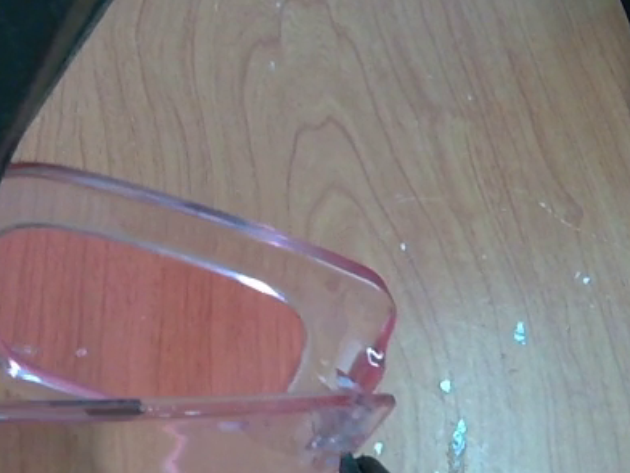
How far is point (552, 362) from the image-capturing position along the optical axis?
0.695ft

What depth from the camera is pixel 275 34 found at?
252mm

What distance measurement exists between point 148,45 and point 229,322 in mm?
115

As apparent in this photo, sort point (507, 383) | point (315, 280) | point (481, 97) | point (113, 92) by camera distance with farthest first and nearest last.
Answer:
point (481, 97)
point (113, 92)
point (507, 383)
point (315, 280)

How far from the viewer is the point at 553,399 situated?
0.21 meters

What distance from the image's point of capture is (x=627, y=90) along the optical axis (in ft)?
0.88

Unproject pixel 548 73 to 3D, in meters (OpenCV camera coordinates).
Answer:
(0.092, -0.064, 0.266)

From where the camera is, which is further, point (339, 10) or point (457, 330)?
point (339, 10)

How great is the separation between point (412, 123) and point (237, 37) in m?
0.07

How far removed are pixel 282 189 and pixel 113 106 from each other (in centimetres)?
6.9

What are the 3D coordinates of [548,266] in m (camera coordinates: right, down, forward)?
(0.079, 0.011, 0.227)

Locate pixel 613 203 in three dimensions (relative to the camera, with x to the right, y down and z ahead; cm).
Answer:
(10.7, -1.2, 24.3)

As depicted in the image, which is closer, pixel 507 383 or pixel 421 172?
pixel 507 383

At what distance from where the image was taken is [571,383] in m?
0.21

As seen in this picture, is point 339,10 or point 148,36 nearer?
point 148,36

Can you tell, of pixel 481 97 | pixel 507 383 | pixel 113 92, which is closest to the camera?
pixel 507 383

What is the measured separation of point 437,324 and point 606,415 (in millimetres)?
59

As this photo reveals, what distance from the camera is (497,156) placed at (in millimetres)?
244

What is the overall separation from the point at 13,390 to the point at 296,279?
128 millimetres

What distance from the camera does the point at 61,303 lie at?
19.1cm

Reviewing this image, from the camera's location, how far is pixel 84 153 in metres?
0.22

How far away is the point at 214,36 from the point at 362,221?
0.10 metres

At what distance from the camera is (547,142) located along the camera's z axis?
0.822ft
